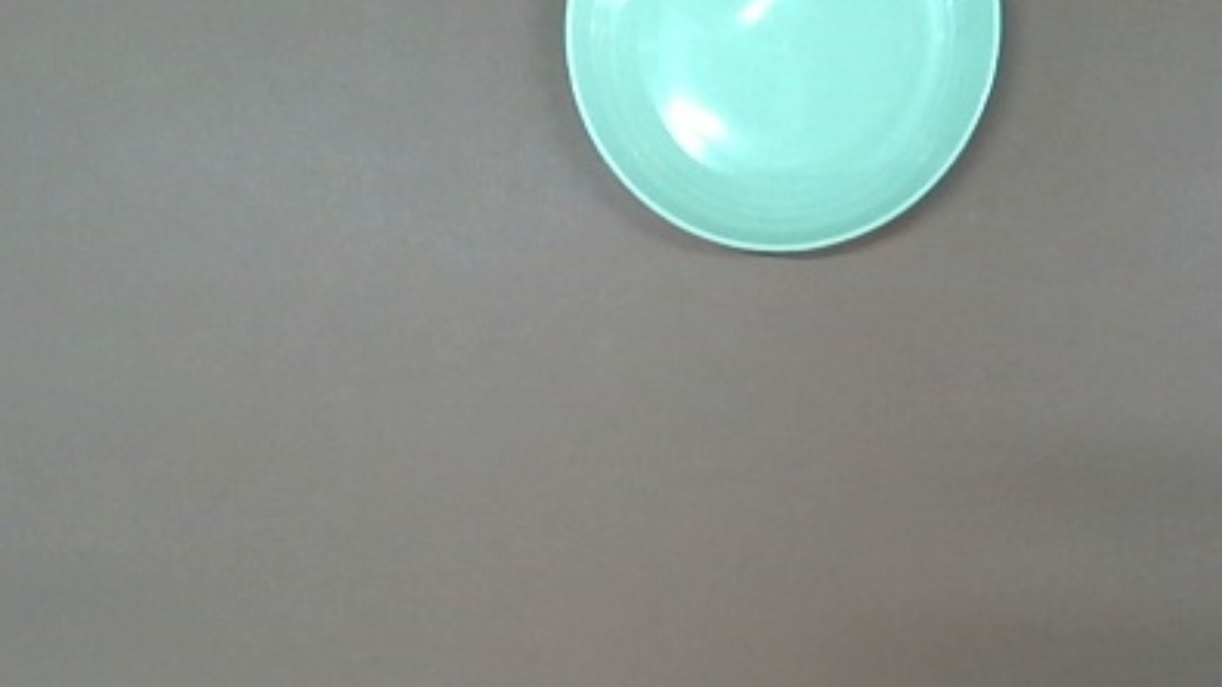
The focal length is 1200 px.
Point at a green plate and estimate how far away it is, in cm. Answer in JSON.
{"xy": [787, 26], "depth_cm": 56.7}
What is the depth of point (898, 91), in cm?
56.8
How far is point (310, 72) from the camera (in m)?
0.589
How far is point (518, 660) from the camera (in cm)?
63.0
